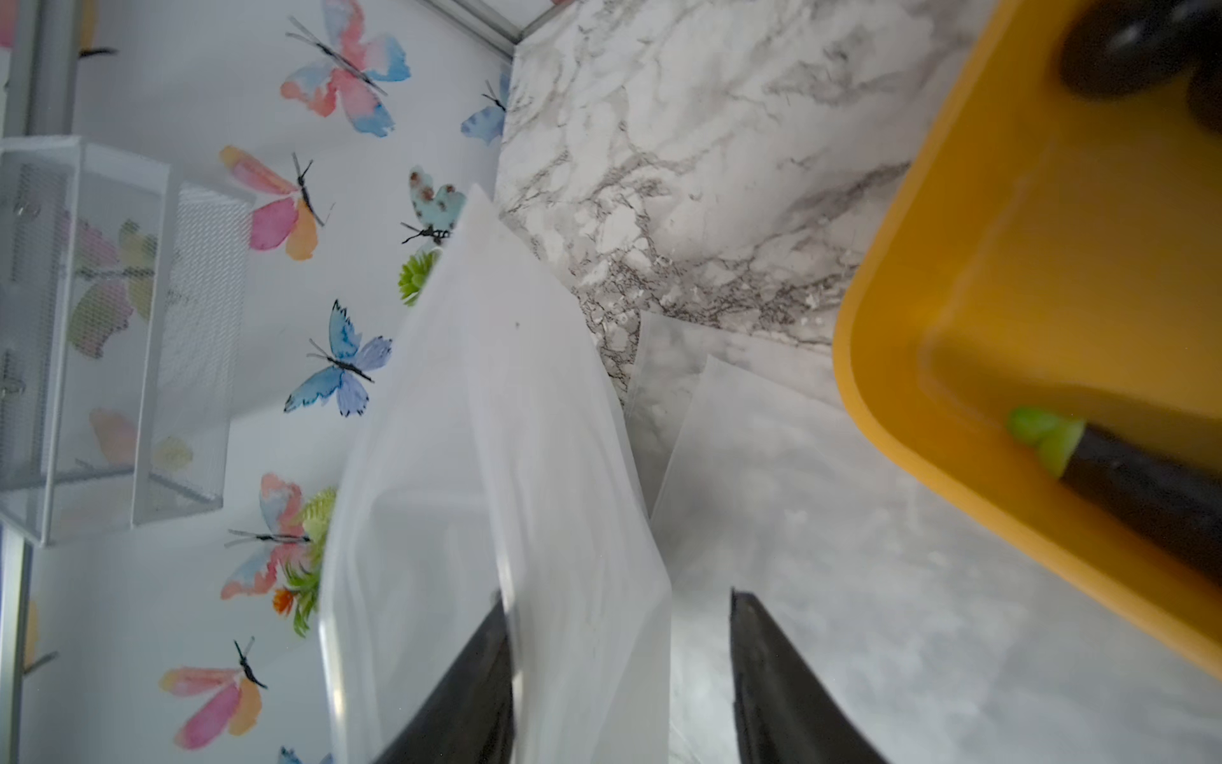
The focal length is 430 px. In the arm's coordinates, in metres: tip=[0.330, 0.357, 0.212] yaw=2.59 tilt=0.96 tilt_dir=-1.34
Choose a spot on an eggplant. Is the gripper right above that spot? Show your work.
Eggplant: pixel (1084, 465)
Spot straight below the gripper: (876, 526)
Gap right in the image ≈ 0.081 m
Gap up in the image ≈ 0.033 m
Image right, in the arm's axes = (cos(yaw), sin(yaw)) = (cos(2.59), sin(2.59)) = (-0.852, 0.524)
Image up, in the arm's axes = (-sin(yaw), cos(yaw)) = (-0.524, -0.852)
Move = gap right × image right + gap up × image up = 0.081 × (-0.852, 0.524) + 0.033 × (-0.524, -0.852) = (-0.086, 0.014) m
New position = tip + move = (0.330, 0.357) + (-0.086, 0.014) = (0.244, 0.371) m
Length of the move = √((-0.086)² + 0.014²) = 0.087 m
Lined up (within 0.02 m)? 0.087 ≥ 0.02, so no
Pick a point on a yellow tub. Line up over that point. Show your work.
Yellow tub: pixel (1037, 288)
Spot straight below the gripper: (876, 526)
Gap right in the image ≈ 0.075 m
Gap up in the image ≈ 0.107 m
Image right, in the arm's axes = (cos(yaw), sin(yaw)) = (cos(2.59), sin(2.59)) = (-0.852, 0.524)
Image up, in the arm's axes = (-sin(yaw), cos(yaw)) = (-0.524, -0.852)
Move = gap right × image right + gap up × image up = 0.075 × (-0.852, 0.524) + 0.107 × (-0.524, -0.852) = (-0.120, -0.052) m
New position = tip + move = (0.330, 0.357) + (-0.120, -0.052) = (0.210, 0.305) m
Length of the move = √((-0.120)² + (-0.052)²) = 0.131 m
Already lined up (within 0.02 m)? 0.131 ≥ 0.02, so no
